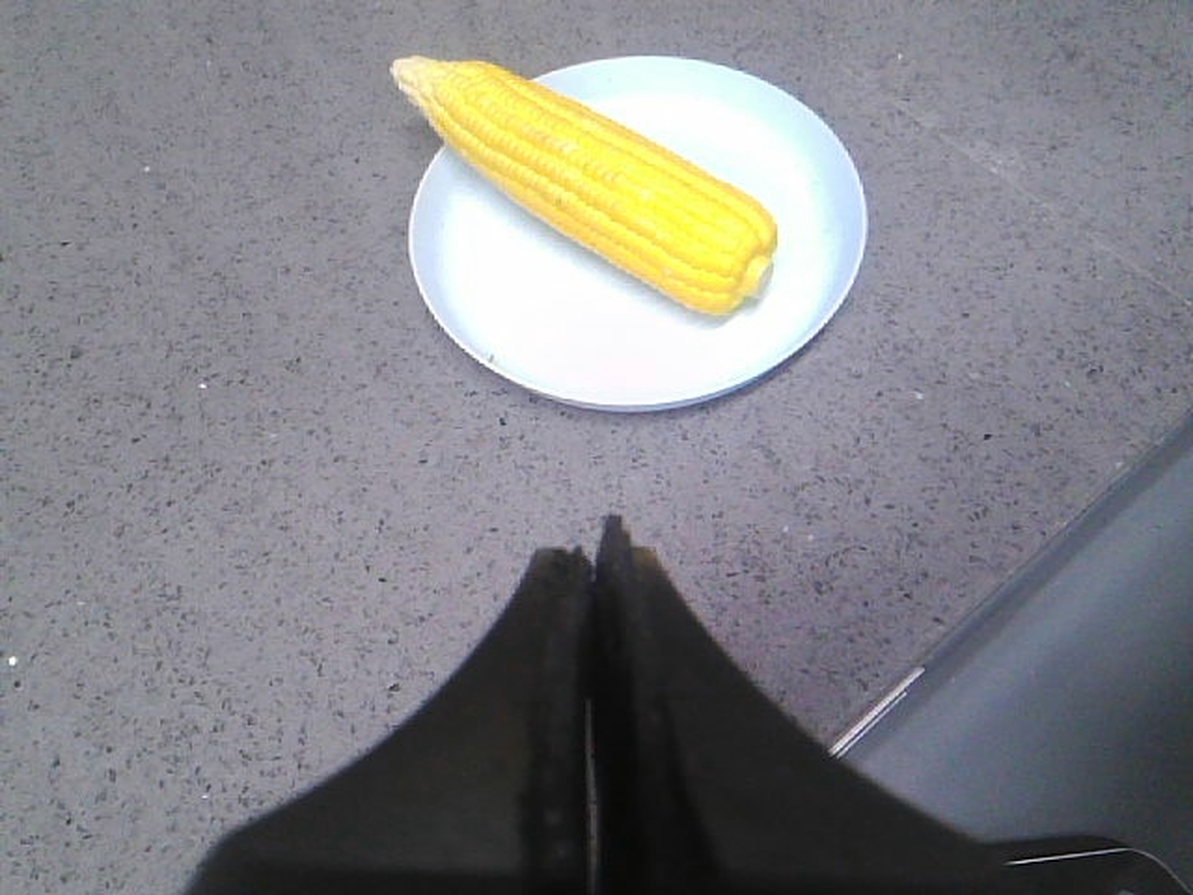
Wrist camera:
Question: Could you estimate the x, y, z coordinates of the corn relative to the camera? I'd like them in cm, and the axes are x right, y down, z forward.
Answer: (2.1, -6.9, 33.1)

